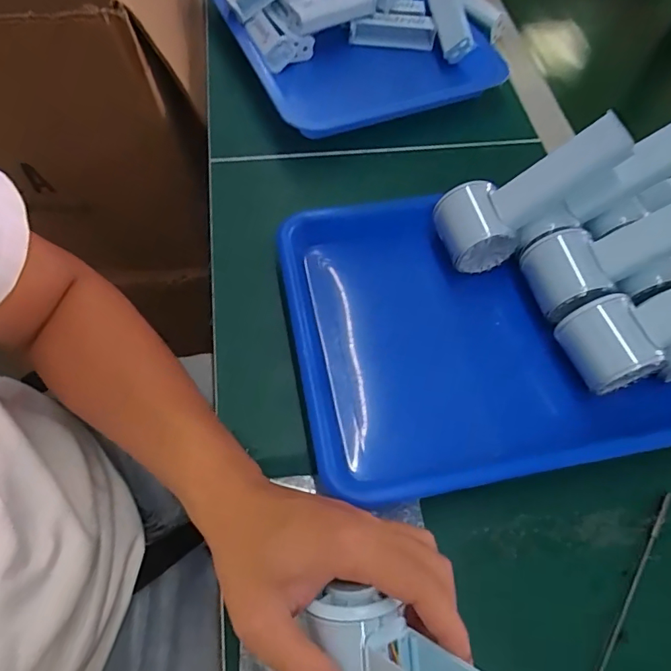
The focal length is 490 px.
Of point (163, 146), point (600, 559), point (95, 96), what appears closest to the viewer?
point (600, 559)

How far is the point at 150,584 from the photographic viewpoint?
16.48 inches

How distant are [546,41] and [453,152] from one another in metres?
0.772

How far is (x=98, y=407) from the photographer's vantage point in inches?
13.17

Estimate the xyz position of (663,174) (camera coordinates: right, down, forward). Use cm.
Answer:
(25.3, -12.5, 37.8)

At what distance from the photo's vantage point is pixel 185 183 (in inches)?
21.97

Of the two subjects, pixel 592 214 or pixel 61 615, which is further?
pixel 592 214

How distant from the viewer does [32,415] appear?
1.280 feet

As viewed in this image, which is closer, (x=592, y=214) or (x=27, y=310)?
(x=27, y=310)

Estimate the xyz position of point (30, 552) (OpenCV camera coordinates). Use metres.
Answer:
(-0.186, 0.133, 0.299)

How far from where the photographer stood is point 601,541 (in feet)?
1.073

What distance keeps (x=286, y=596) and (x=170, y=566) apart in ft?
0.791

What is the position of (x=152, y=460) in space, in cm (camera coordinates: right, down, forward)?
(-11.3, 7.7, 30.3)

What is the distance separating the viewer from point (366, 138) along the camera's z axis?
0.504 meters

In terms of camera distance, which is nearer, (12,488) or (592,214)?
(12,488)

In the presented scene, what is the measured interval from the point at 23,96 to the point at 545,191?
495 millimetres

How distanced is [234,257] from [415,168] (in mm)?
235

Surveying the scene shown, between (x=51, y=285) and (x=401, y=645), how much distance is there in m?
0.316

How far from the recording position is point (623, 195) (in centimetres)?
38.2

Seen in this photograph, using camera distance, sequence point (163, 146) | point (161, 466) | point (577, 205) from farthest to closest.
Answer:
point (163, 146) > point (577, 205) > point (161, 466)

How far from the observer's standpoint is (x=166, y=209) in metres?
0.574

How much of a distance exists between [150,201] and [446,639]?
1.720 feet

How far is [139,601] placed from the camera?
1.355 ft
